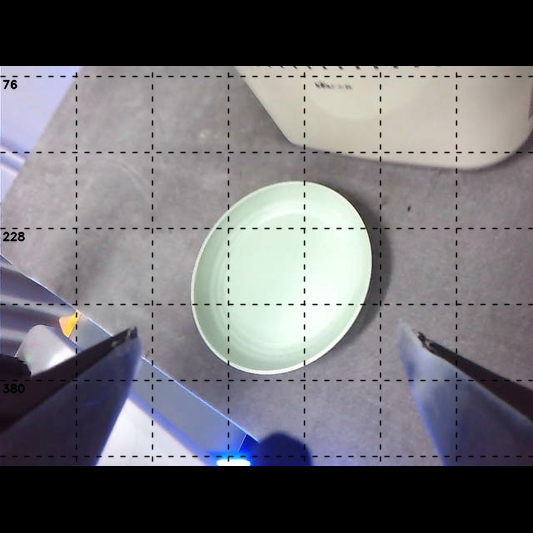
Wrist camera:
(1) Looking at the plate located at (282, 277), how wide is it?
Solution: About 19.7 cm.
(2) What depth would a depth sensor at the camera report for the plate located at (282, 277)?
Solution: About 38.7 cm.
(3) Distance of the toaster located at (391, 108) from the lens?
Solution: About 28.4 cm.
